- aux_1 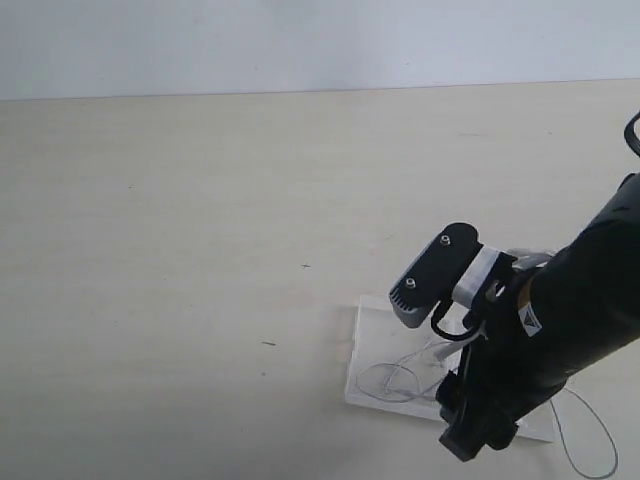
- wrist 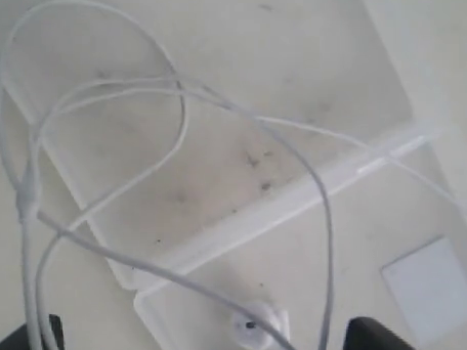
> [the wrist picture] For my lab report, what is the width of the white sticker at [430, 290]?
2.5 cm
